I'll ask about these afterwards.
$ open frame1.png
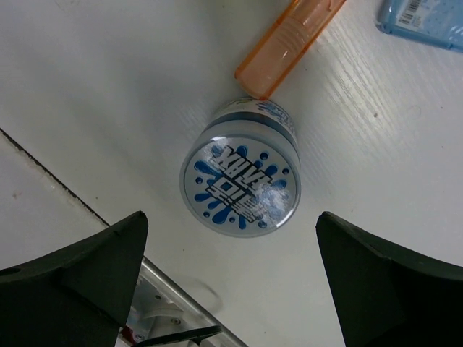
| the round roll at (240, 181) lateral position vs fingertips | 0.5 cm right. |
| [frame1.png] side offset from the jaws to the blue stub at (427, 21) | 10.3 cm right. |
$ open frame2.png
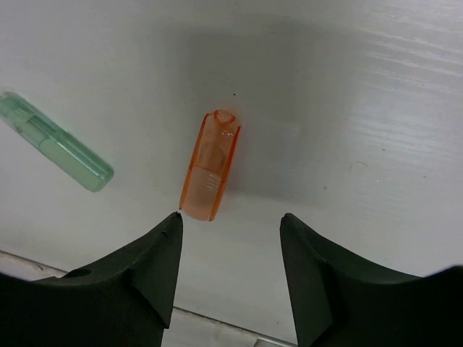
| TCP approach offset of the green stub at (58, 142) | 6.2 cm. |
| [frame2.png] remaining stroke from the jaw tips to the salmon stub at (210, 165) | 3.3 cm. |
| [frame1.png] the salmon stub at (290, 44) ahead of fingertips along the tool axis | 8.3 cm. |
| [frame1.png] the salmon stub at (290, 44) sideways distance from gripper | 3.4 cm right. |
